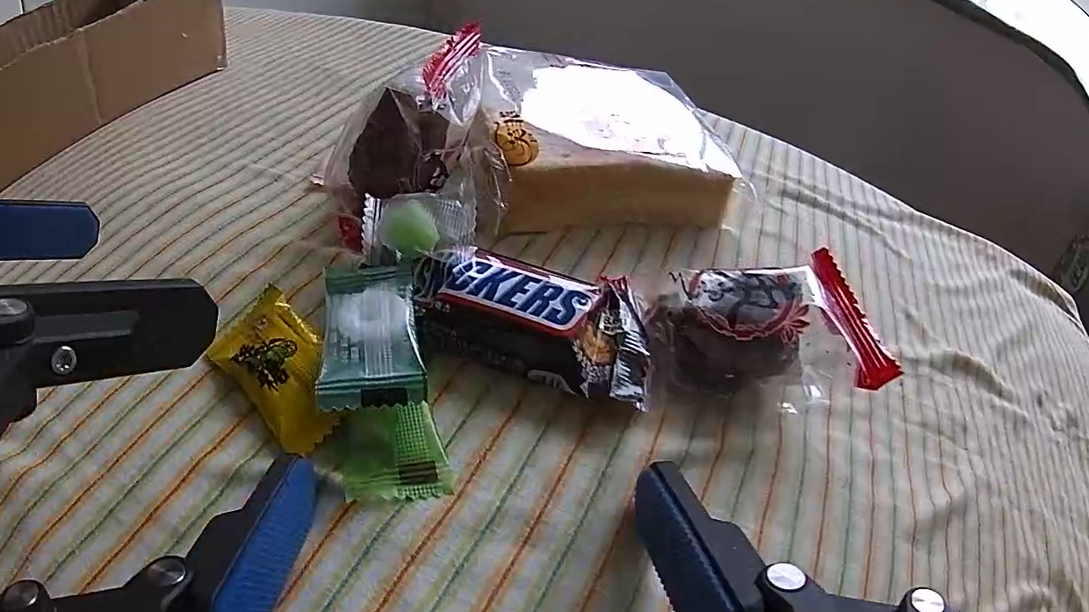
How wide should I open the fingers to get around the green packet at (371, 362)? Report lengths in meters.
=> I'd put it at 0.023 meters.
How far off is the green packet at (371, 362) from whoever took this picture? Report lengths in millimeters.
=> 125 millimeters or so.
